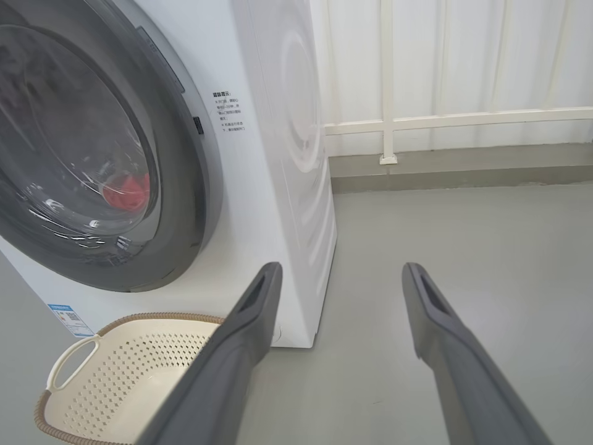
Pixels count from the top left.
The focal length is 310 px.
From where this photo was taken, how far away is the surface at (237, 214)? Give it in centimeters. 49 cm.
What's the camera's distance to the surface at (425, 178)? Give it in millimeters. 1228 mm.
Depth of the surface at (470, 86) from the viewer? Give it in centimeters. 121 cm.
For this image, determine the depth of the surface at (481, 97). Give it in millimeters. 1216 mm.
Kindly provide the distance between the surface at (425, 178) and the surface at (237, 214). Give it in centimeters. 99 cm.
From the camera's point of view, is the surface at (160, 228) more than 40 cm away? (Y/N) Y.
